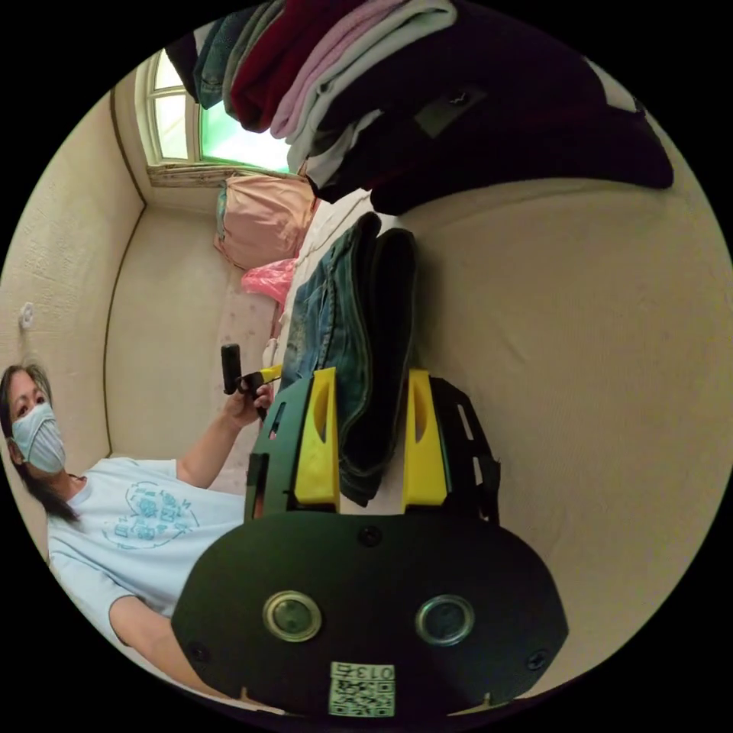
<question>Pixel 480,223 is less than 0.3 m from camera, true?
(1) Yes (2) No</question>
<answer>(1) Yes</answer>
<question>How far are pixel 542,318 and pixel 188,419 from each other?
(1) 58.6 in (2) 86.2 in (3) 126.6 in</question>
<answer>(3) 126.6 in</answer>
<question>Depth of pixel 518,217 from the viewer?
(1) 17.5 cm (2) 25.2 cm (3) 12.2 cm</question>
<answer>(3) 12.2 cm</answer>
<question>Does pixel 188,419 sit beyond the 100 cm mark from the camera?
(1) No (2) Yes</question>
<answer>(2) Yes</answer>
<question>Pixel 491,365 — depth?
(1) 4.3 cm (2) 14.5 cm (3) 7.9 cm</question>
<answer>(2) 14.5 cm</answer>
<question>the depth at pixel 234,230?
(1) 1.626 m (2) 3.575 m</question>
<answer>(1) 1.626 m</answer>
